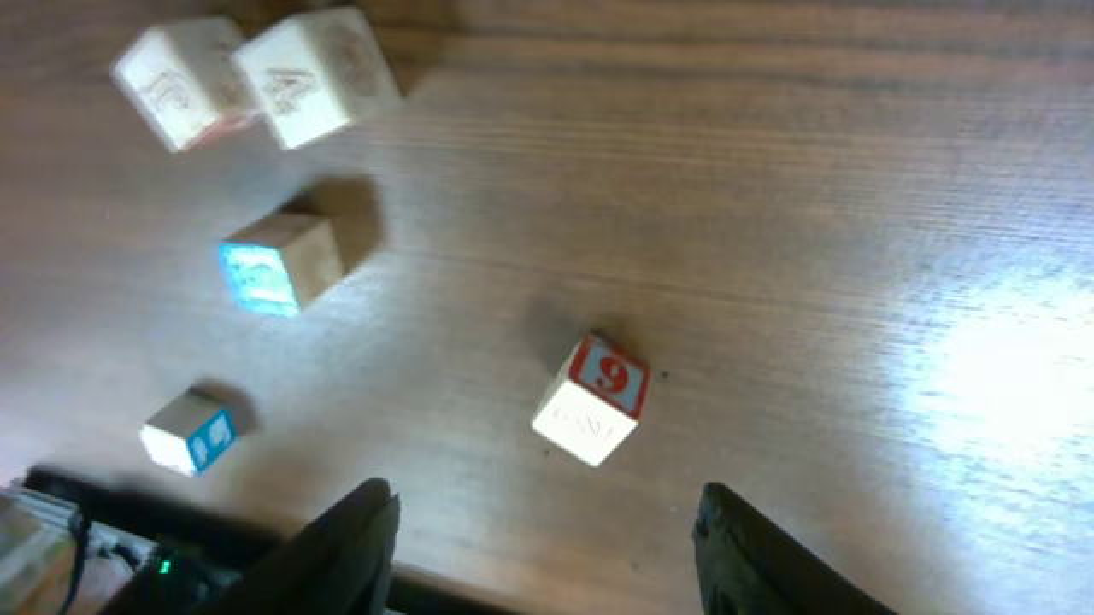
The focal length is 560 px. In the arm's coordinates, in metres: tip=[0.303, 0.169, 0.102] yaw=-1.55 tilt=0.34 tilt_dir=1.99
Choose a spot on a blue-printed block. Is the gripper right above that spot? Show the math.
Blue-printed block: at (188, 434)
Spot straight below the gripper: (647, 242)
Gap right in the picture ≈ -0.231 m
Gap up in the picture ≈ -0.138 m
Picture right, in the arm's axes = (cos(yaw), sin(yaw)) = (cos(-1.55), sin(-1.55)) = (0.021, -1.000)
Picture up, in the arm's axes = (-sin(yaw), cos(yaw)) = (1.000, 0.021)
Move = gap right · picture right + gap up · picture up = -0.231 · (0.021, -1.000) + (-0.138) · (1.000, 0.021) = (-0.143, 0.228) m
Goal = tip + move = (0.303, 0.169) + (-0.143, 0.228) = (0.160, 0.397) m
Distance to move = √((-0.143)² + 0.228²) = 0.269 m
Lined up (within 0.02 m)? 0.269 ≥ 0.02, so no
